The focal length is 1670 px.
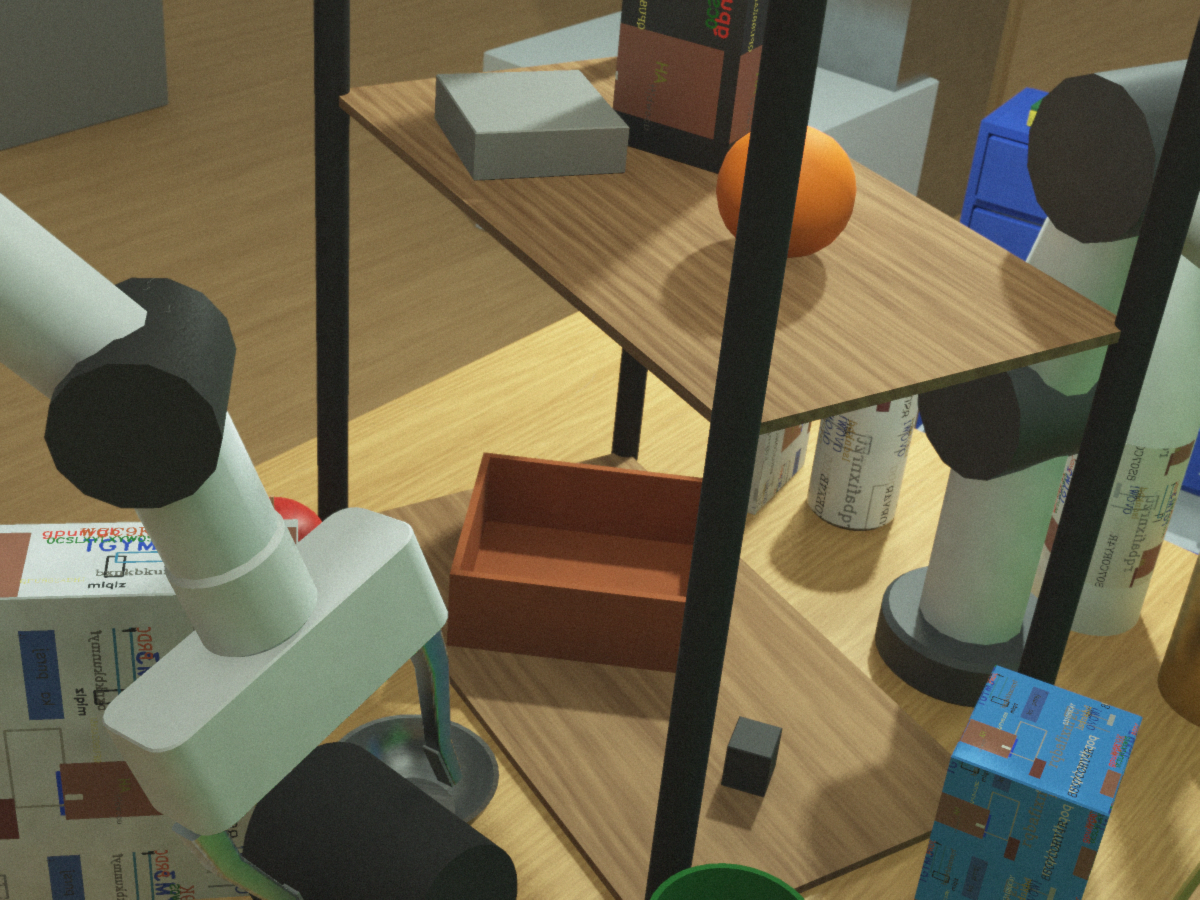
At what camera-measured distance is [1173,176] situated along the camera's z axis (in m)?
0.757

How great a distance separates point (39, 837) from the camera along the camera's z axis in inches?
32.60

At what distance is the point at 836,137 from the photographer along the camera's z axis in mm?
2717

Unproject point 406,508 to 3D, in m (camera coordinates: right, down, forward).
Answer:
(-0.137, 0.041, 1.177)

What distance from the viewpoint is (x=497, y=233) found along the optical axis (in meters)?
0.843

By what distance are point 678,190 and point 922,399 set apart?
212 millimetres

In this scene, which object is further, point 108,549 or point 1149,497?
point 1149,497

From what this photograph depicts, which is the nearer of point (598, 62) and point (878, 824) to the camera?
point (878, 824)

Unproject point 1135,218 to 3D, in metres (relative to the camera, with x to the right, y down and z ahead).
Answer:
(0.267, -0.116, 0.832)

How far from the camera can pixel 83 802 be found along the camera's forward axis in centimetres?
82.0

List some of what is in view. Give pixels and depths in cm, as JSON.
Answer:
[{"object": "block", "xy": [751, 756], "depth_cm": 94.6}, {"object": "bin", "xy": [574, 546], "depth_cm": 114.9}]

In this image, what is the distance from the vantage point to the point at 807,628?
109.7 cm

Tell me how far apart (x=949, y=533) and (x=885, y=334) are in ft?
0.932

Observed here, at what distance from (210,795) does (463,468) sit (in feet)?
2.056

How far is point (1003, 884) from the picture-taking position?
719mm

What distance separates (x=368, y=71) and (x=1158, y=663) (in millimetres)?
2892

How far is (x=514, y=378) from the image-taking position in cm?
135.8

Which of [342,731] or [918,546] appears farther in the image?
[918,546]
